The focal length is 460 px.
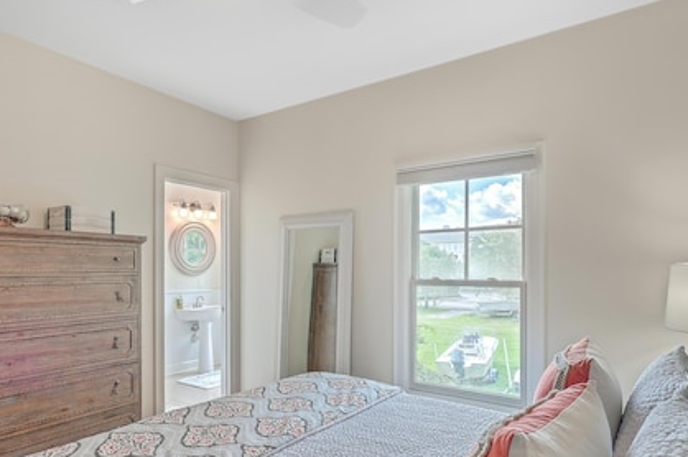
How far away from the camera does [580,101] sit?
2.72 meters

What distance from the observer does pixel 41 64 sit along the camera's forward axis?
282 centimetres

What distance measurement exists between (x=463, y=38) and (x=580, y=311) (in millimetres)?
1735

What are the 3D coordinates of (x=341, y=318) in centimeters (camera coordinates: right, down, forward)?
(-3, 70, 348)

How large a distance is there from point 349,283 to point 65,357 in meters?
1.94

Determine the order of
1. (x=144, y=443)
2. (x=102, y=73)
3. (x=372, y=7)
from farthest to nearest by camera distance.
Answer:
(x=102, y=73) > (x=372, y=7) > (x=144, y=443)

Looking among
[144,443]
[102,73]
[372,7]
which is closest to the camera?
[144,443]

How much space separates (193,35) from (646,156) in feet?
8.55

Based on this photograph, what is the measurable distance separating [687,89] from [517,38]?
0.92m

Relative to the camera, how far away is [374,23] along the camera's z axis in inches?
105

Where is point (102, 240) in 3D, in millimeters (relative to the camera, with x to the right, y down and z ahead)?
(-1451, 79, 2651)

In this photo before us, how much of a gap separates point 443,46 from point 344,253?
5.15 ft

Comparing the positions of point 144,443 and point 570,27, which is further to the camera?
point 570,27

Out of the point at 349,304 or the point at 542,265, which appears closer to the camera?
the point at 542,265

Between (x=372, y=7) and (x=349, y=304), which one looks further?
(x=349, y=304)

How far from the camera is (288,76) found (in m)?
3.35

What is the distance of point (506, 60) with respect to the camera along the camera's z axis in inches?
117

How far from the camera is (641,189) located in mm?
2523

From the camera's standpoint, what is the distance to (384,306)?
3.32 metres

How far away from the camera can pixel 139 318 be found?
111 inches

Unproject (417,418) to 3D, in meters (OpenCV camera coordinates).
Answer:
(0.30, 0.80, 1.89)

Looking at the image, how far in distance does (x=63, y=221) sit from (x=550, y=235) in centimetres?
289

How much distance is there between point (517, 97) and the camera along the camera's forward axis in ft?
9.55
